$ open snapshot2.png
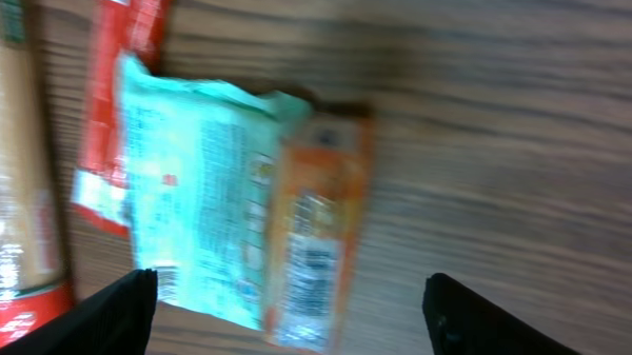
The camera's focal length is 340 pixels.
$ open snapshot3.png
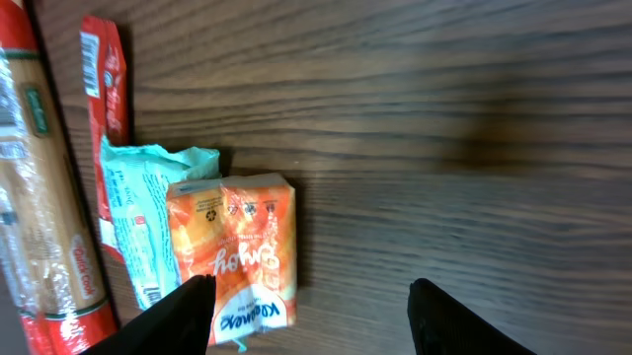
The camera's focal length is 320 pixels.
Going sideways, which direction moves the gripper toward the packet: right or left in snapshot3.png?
left

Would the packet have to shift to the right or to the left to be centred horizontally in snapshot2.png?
right

